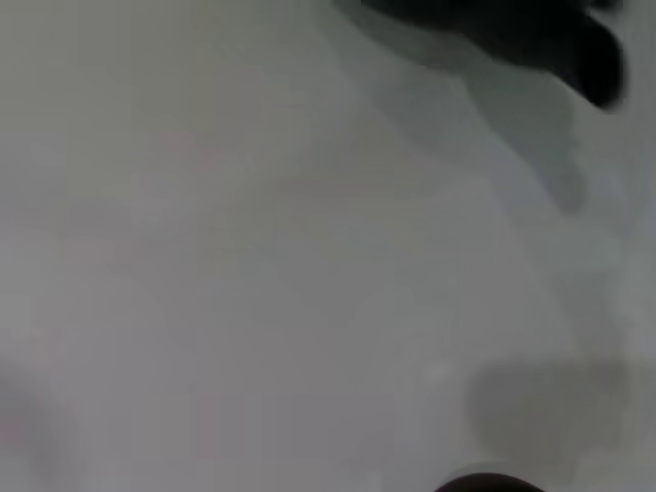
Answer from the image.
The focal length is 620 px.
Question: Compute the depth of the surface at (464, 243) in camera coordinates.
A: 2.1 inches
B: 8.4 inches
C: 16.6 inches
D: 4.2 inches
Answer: B

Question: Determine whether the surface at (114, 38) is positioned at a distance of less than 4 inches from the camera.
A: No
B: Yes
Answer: A

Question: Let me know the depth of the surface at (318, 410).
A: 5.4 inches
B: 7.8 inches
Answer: B

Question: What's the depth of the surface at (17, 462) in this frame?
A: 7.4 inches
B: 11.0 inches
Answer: A

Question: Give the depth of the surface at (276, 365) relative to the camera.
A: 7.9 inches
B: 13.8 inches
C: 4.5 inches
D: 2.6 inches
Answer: A

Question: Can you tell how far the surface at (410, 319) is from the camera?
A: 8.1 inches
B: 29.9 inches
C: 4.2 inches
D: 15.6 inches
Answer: A

